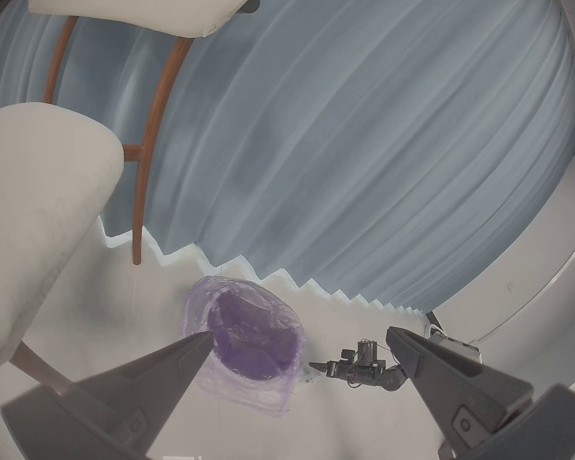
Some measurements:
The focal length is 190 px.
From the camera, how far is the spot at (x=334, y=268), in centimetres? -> Its depth is about 85.4 cm.
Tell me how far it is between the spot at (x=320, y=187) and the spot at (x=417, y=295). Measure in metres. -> I get 1.354 m.
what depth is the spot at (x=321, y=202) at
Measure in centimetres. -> 56.0 cm.
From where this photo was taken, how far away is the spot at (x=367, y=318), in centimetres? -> The depth is 101.6 cm.
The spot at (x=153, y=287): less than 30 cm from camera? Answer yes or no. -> No.
